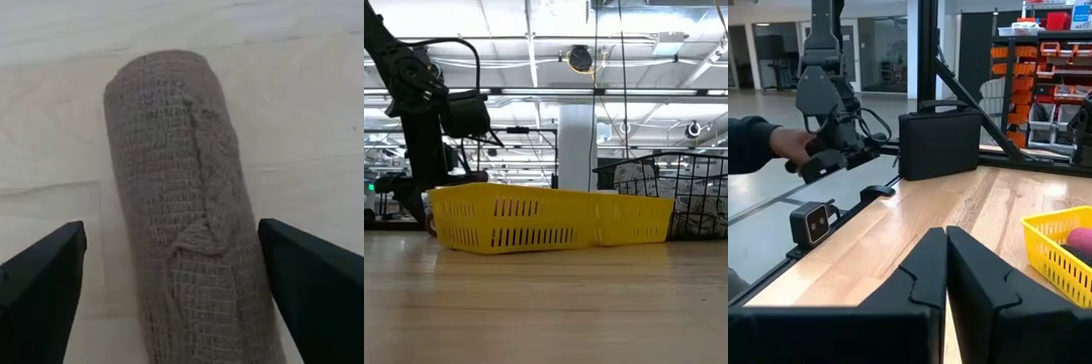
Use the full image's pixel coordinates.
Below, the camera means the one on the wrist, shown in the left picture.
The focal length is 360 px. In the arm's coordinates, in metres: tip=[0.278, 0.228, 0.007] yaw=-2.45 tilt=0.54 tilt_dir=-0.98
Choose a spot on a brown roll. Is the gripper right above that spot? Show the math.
Brown roll: at (191, 205)
Going straight down, the gripper lands at: (172, 232)
Offset right in the image ≈ 0.003 m
Offset up in the image ≈ 0.007 m
Image right, in the arm's axes = (cos(yaw), sin(yaw)) = (cos(-2.45), sin(-2.45)) = (-0.770, -0.638)
Image up, in the arm's axes = (-sin(yaw), cos(yaw)) = (0.638, -0.770)
Move = offset right · image right + offset up · image up = 0.003 · (-0.770, -0.638) + 0.007 · (0.638, -0.770) = (0.002, -0.007) m
Goal = tip + move = (0.278, 0.228) + (0.002, -0.007) = (0.280, 0.221) m
Distance to move = √(0.002² + (-0.007)²) = 0.007 m
Lined up (within 0.02 m)? 0.007 < 0.02, so yes
